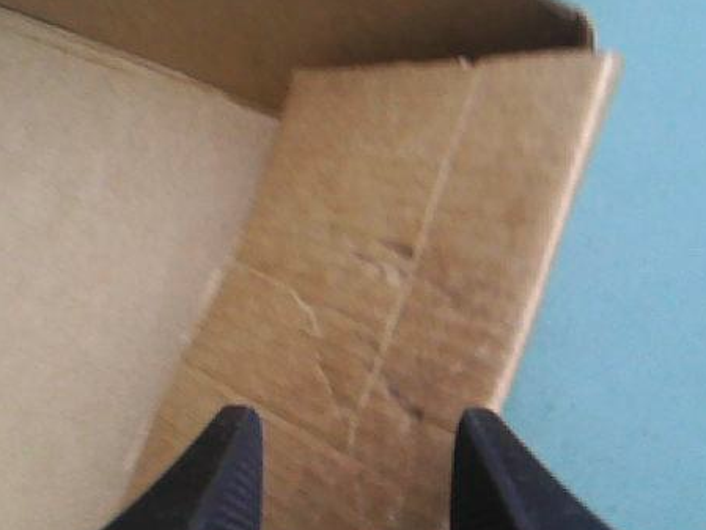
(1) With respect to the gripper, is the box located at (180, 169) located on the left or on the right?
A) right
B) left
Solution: B) left
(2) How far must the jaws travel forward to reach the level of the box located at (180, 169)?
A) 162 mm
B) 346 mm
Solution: A) 162 mm
